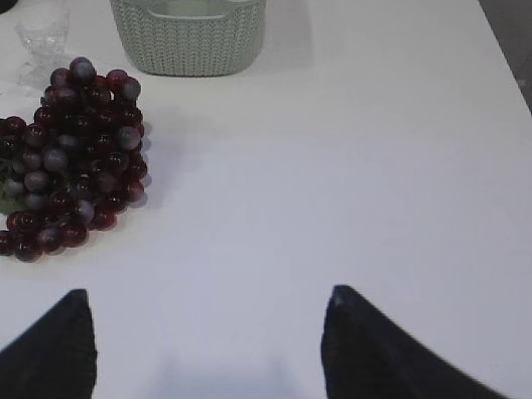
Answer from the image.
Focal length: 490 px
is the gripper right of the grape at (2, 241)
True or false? true
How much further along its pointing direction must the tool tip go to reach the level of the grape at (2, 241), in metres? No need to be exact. 0.23 m
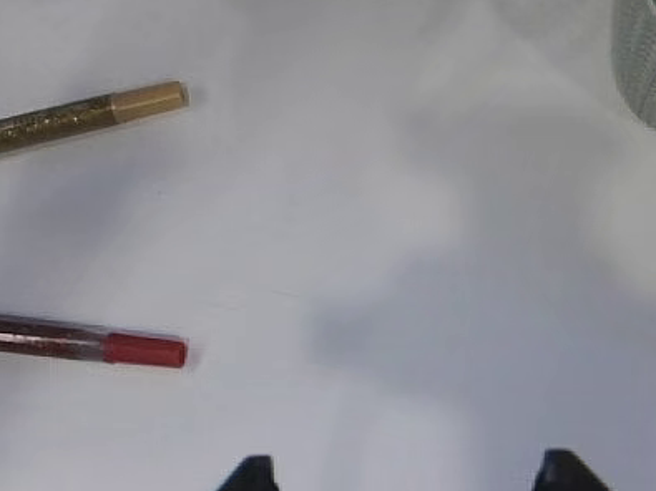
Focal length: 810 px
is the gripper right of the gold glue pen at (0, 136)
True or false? true
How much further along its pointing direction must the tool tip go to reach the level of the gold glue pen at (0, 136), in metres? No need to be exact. 0.29 m
